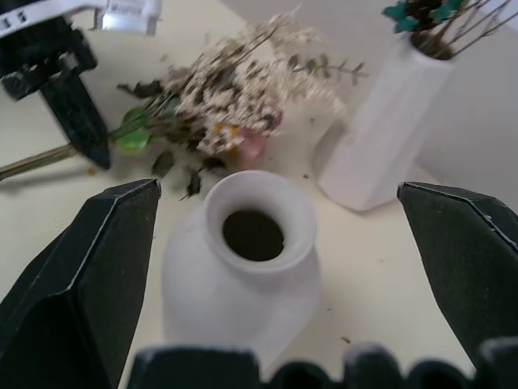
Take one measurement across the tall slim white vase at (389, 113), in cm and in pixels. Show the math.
Actual span ≈ 14.2 cm
Edges: (337, 202), (424, 55)
Apparent span = √((424 - 337)² + (202 - 55)²) = 171 px
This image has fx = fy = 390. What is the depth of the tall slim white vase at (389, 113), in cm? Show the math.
Distance = focal length · actual span / apparent span = 390 · 14.2 / 171 = 32.4 cm
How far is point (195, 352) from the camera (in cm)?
4.8
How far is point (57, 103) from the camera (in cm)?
26.4
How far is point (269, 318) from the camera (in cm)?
17.4
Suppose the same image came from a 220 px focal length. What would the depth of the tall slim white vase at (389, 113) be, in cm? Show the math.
Distance = focal length · actual span / apparent span = 220 · 14.2 / 171 = 18.3 cm
